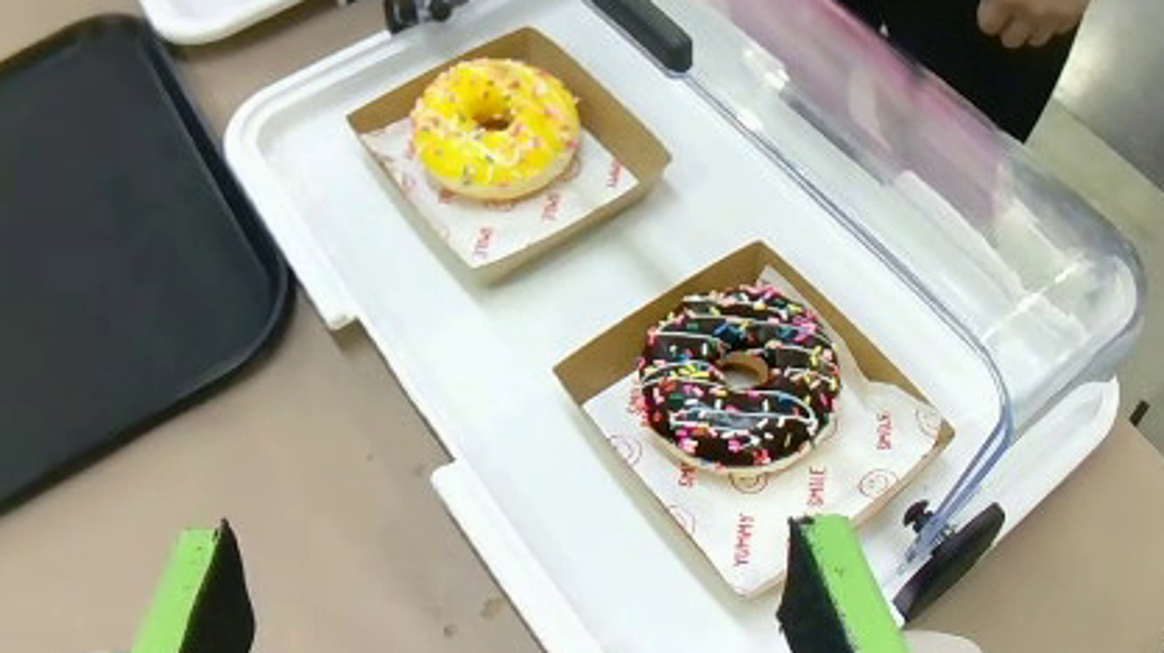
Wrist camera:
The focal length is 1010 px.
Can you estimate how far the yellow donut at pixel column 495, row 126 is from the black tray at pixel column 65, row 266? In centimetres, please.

Just about 27 cm.

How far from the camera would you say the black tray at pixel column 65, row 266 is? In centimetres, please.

Roughly 55 cm.

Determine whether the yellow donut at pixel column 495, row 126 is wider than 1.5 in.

yes

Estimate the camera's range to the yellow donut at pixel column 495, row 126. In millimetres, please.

555 mm.

